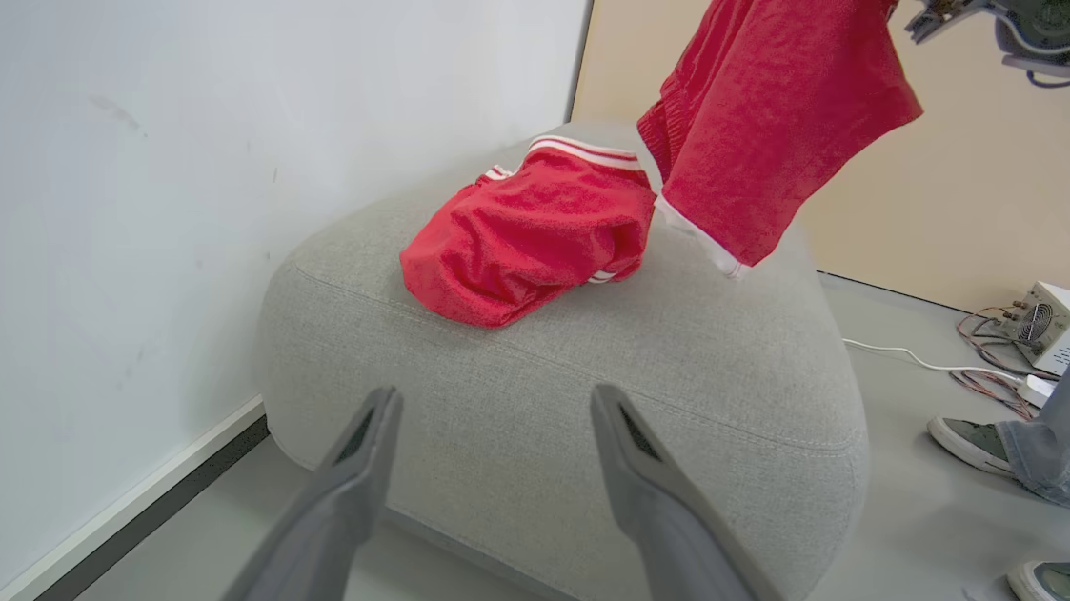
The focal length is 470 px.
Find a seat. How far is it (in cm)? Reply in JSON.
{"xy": [560, 430], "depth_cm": 35.4}
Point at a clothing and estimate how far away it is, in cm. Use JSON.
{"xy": [530, 239], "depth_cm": 34.3}
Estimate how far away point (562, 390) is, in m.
0.353
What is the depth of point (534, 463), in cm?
36.9
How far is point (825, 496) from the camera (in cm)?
32.3
